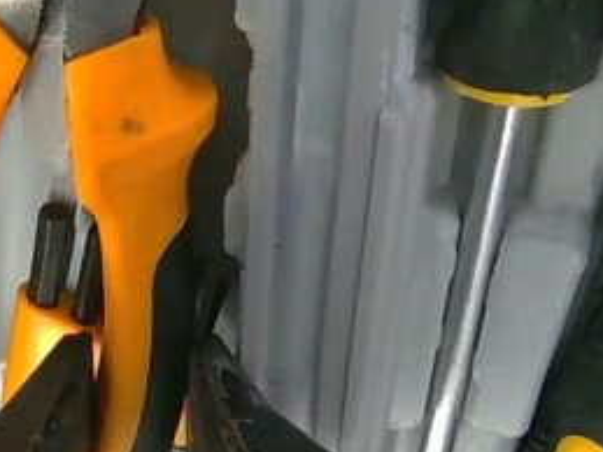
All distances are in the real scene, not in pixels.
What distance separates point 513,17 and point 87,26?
5.0cm

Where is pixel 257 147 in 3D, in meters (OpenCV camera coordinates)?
(-0.006, -0.010, 0.117)

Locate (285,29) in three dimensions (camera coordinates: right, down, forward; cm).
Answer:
(-0.2, -2.3, 10.9)

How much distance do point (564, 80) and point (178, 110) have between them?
0.05m

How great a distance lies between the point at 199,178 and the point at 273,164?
2.3 cm

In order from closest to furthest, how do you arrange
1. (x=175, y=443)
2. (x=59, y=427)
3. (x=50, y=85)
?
(x=59, y=427) → (x=50, y=85) → (x=175, y=443)

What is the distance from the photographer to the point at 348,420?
0.445 feet

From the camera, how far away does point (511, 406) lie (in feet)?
0.42

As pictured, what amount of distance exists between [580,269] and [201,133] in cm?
5.0

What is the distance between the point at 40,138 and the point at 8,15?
0.02 m

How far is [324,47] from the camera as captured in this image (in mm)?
111

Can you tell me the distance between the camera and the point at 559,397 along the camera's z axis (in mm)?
124

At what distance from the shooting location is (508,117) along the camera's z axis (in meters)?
0.11

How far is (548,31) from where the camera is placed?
0.10 meters

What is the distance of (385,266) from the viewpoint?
0.407 feet

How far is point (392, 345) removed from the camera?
130 millimetres

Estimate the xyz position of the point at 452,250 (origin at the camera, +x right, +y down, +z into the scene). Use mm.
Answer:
(19, 3, 124)

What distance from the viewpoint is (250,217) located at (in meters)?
0.12

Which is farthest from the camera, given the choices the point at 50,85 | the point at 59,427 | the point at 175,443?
the point at 175,443

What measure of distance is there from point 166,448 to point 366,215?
0.05 m

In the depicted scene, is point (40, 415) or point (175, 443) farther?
point (175, 443)

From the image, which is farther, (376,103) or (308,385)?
(308,385)
